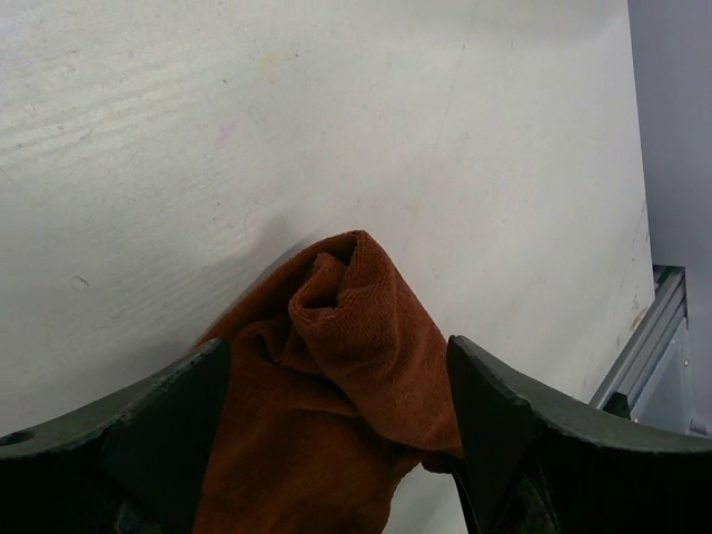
Question: Determine the distance from the towel near (346, 323) to pixel (508, 328).
[1] 4 cm
[2] 9 cm
[3] 2 cm
[4] 19 cm
Answer: [4]

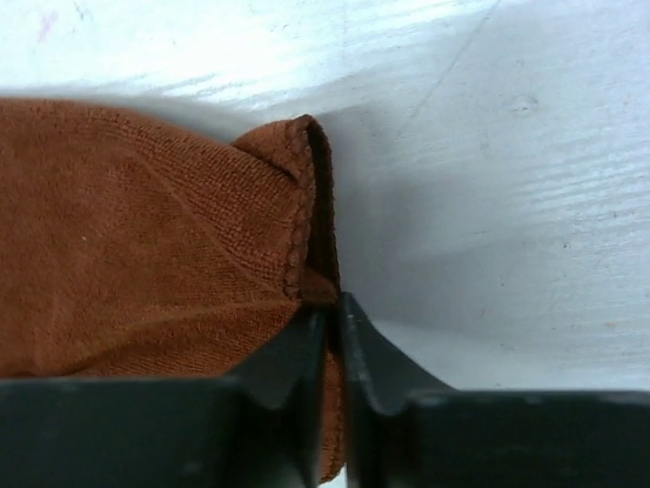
Question: Determine the distance from pixel (209, 71) to the brown towel near (126, 240).
[1] 4 cm
[2] 7 cm
Answer: [2]

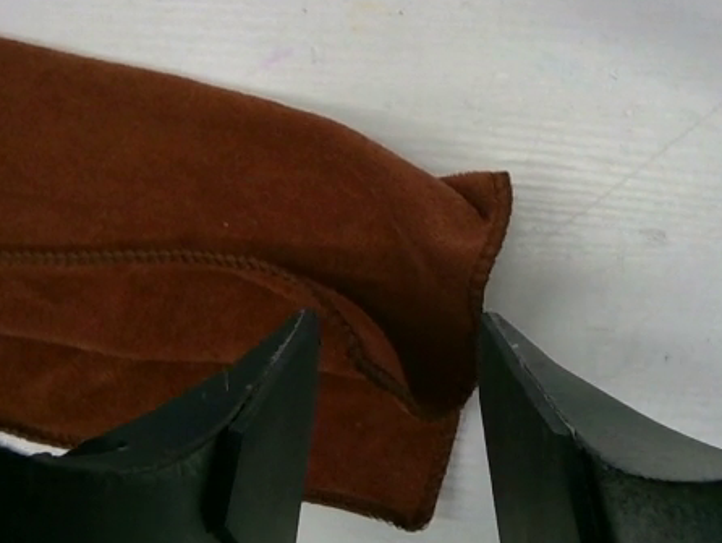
Question: Determine the distance from pixel (246, 161) to the cloth near (115, 211).
[1] 3 cm
[2] 6 cm
Answer: [2]

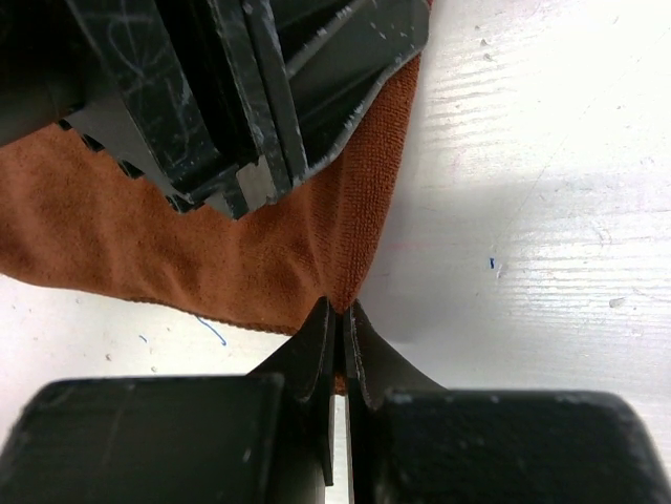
Question: Determine the distance from pixel (356, 200) to the cloth near (210, 247).
[1] 5 cm
[2] 7 cm
Answer: [2]

